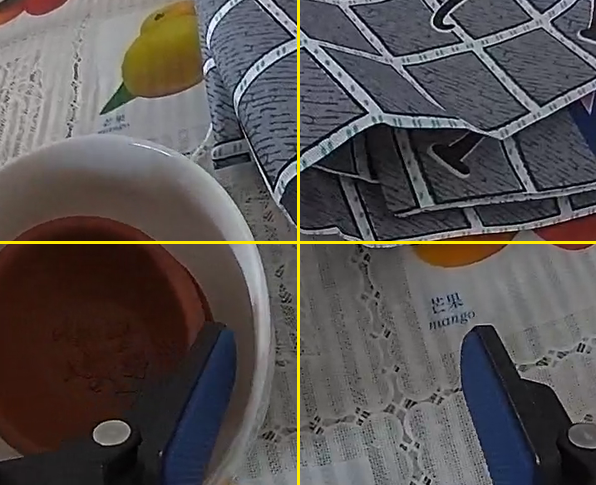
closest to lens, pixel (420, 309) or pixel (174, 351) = pixel (174, 351)
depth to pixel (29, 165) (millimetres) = 148
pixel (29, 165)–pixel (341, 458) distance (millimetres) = 136
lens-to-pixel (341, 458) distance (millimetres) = 154
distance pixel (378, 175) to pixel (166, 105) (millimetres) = 118
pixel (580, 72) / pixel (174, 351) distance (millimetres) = 177
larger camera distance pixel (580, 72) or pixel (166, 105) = pixel (166, 105)
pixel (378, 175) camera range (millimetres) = 169
